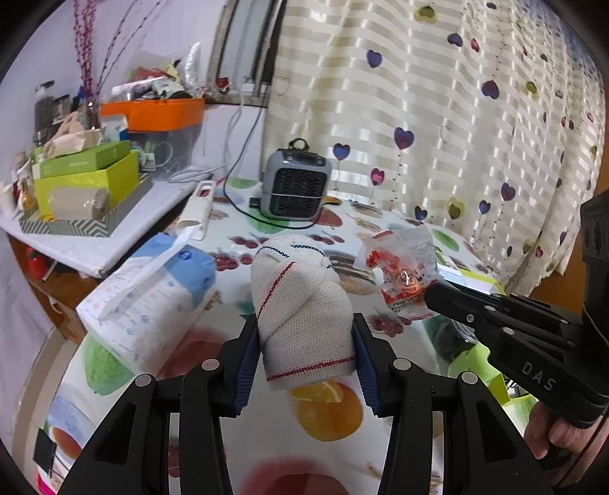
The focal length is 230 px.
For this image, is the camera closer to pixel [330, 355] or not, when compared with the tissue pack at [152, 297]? yes
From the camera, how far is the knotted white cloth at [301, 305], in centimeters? roughly 9.8 cm
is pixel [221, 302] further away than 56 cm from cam no
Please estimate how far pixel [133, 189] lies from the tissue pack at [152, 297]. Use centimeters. roughly 39.2 cm
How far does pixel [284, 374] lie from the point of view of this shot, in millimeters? roughly 87 mm
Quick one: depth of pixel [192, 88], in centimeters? roughly 45.6 cm
